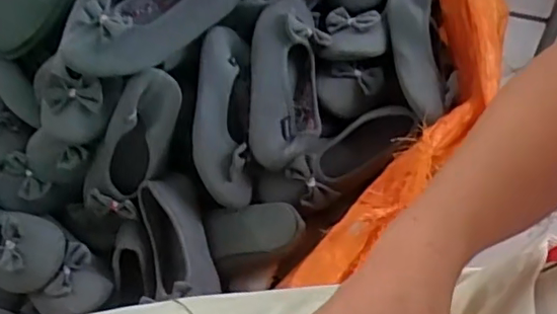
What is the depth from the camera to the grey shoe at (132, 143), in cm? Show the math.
Opposite edges: (164, 71), (99, 216)
True span across the line of sight ≈ 20.7 cm
Span in the image = √((164 − 99)² + (216 − 71)²) = 159 px
Focal length ≈ 580 px
Distance = focal length × true span / span in the image = 580 × 20.7 / 159 = 75.5 cm
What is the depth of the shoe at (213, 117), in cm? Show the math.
Opposite edges: (219, 26), (223, 206)
True span across the line of sight ≈ 23.8 cm
Span in the image = √((223 − 219)² + (206 − 26)²) = 180 px
Distance = focal length × true span / span in the image = 580 × 23.8 / 180 = 76.7 cm
